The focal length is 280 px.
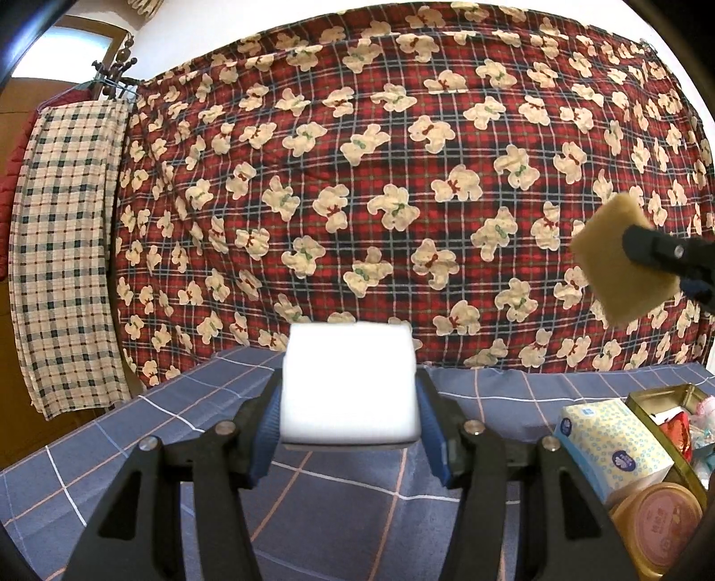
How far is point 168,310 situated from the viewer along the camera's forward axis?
1.927ft

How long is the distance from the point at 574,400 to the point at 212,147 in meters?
0.794

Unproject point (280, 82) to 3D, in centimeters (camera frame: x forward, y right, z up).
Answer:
(39.8, -13.9, 44.6)

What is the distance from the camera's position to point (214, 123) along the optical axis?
43.9 cm

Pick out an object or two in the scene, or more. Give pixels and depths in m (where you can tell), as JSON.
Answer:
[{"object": "round lidded tub", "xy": [666, 528]}, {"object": "white foam block", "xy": [351, 380], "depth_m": 0.105}, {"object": "gold tin", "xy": [662, 398]}, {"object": "blue checked tablecloth", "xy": [95, 468]}, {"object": "tissue pack", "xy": [612, 443]}, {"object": "red bear-print cloth", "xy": [402, 179], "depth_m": 0.373}]

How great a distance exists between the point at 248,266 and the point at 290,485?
38.5 cm

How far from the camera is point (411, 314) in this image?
1.379 ft

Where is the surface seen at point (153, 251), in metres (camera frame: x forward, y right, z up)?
(0.570, -0.511, 0.142)

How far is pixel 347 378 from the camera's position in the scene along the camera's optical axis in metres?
0.105

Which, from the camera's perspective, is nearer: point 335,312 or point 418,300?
point 418,300

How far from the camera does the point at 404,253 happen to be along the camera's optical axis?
0.397 meters

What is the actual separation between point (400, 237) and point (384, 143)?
0.153 metres

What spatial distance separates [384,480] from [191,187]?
0.609 meters

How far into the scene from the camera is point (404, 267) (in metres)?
0.405

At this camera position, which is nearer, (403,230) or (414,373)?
(414,373)

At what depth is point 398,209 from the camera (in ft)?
1.244

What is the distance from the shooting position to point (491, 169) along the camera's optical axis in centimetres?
33.2

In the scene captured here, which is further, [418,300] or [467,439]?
[418,300]
